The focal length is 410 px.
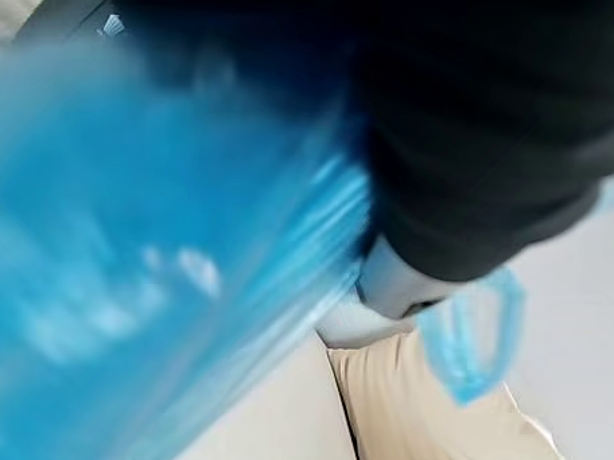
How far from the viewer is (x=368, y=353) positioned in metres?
0.796

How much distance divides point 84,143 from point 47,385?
56 millimetres

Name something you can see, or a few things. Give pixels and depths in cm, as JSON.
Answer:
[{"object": "bag", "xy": [107, 316], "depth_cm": 9.3}]

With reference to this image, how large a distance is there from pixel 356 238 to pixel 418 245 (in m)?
0.018

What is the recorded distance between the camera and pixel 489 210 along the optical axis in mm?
57

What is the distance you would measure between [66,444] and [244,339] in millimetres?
50

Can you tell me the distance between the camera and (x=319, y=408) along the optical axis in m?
0.708

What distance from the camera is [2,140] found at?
95 mm

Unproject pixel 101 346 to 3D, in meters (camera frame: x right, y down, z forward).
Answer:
(-0.048, 0.027, 0.094)

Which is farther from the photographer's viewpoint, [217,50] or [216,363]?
[216,363]

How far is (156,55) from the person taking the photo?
75 millimetres

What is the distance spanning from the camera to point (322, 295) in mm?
99

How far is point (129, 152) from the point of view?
88 mm

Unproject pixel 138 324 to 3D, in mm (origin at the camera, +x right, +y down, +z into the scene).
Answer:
(-39, 22, 93)

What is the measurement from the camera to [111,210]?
9.1cm

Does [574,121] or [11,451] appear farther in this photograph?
[11,451]

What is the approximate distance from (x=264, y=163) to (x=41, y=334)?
6.6 centimetres

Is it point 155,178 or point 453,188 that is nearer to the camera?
point 453,188
